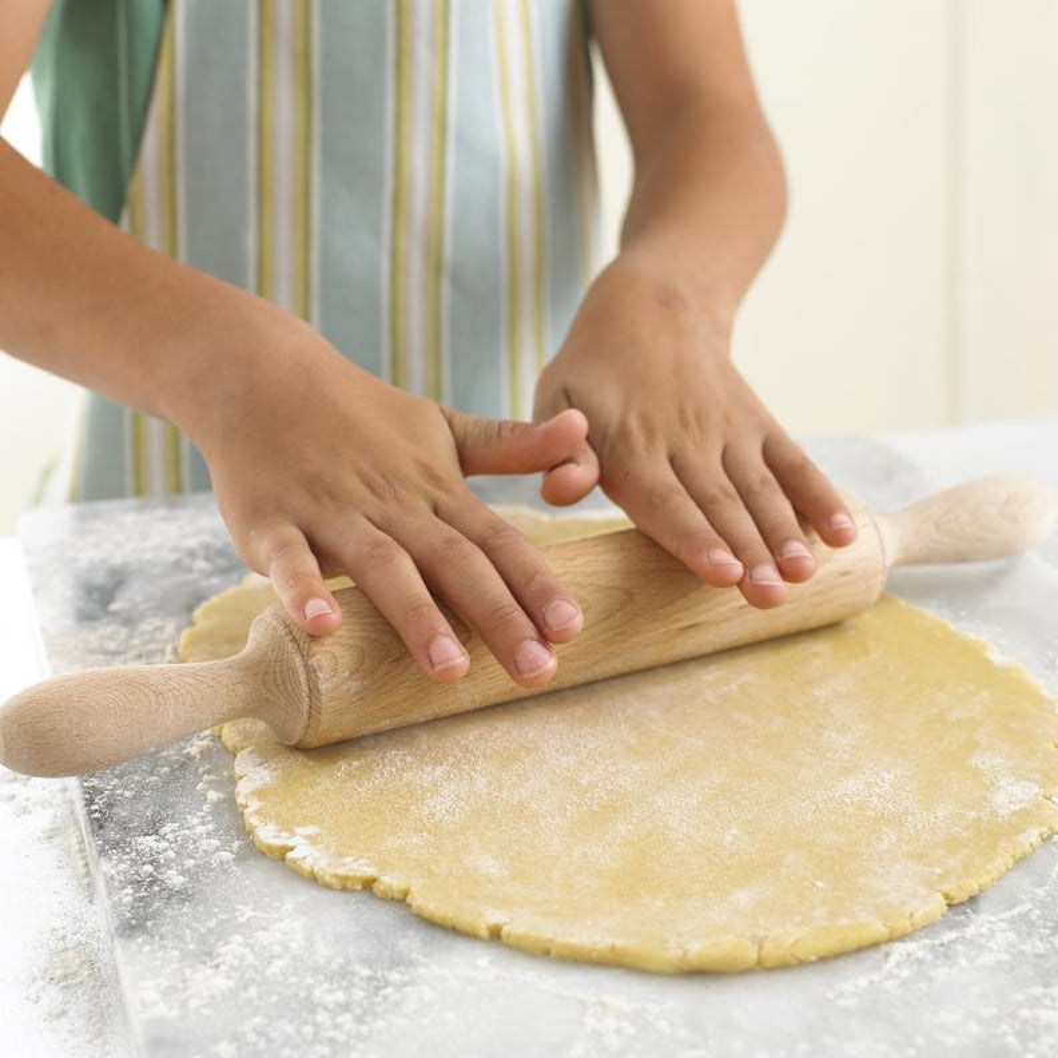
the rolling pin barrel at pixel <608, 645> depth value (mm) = 849
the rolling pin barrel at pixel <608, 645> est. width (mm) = 53
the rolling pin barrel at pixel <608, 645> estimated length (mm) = 220
